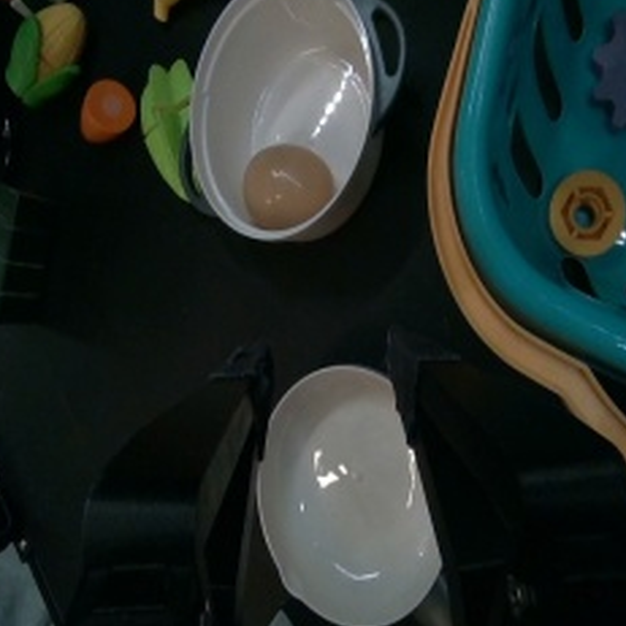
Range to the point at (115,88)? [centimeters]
36.5 cm or so.
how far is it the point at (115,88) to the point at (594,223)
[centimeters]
The distance is about 36.7 cm.
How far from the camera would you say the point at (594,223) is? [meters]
It's about 0.211 m away.
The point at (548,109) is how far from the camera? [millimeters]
210 mm, roughly.
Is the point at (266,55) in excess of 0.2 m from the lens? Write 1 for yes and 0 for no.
1
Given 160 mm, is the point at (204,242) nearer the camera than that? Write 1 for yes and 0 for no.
0
